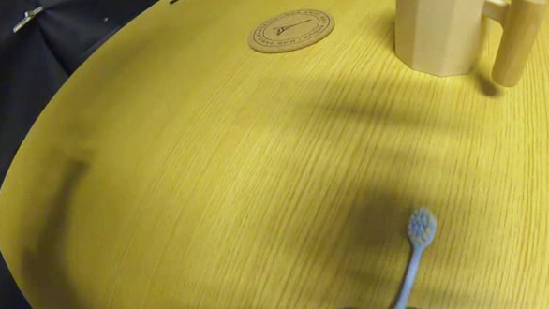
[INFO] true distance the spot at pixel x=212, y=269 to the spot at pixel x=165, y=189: 0.085 m
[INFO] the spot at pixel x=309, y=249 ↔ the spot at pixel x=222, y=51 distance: 0.260 m
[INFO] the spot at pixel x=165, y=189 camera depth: 0.231 m
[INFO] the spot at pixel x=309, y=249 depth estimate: 0.166 m
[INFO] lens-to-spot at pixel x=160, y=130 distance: 0.274 m
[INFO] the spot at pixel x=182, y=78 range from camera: 0.314 m
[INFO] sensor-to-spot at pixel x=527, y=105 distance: 0.169 m
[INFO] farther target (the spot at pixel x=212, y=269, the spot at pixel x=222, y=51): the spot at pixel x=222, y=51
